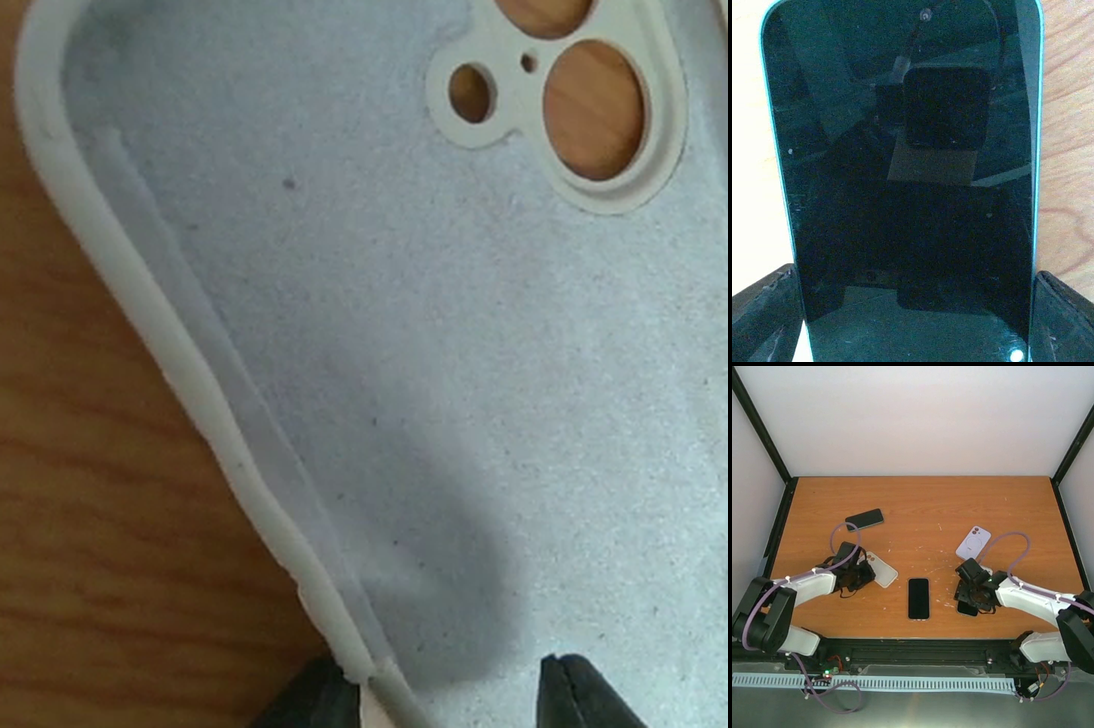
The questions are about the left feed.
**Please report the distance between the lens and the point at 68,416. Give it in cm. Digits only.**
8.0

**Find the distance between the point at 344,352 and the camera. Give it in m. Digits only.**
0.089

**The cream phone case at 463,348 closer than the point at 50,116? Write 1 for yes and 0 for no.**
0

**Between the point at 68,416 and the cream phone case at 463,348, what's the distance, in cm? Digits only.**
4.3

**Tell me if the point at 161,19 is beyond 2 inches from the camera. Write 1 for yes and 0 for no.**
1

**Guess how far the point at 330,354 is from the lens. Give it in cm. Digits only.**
8.9

